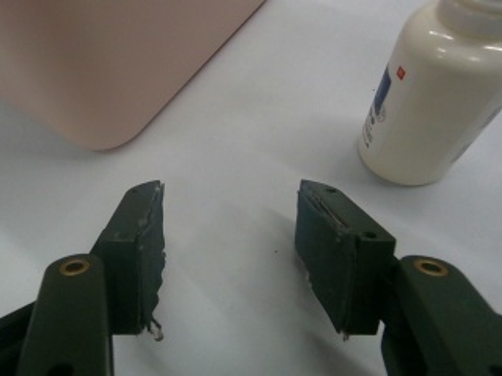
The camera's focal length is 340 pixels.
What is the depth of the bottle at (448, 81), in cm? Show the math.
Physical size ≈ 3.3 cm
Edges: (398, 37), (491, 119)
Size in the image = sqrt((491 - 398)^2 + (119 - 37)^2) = 124 px
Distance from the camera = focal length * physical size / size in the image = 340 * 3.3 / 124 = 9.0 cm
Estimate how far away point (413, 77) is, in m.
0.087
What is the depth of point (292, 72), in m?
0.153
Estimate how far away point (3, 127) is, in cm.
16.4
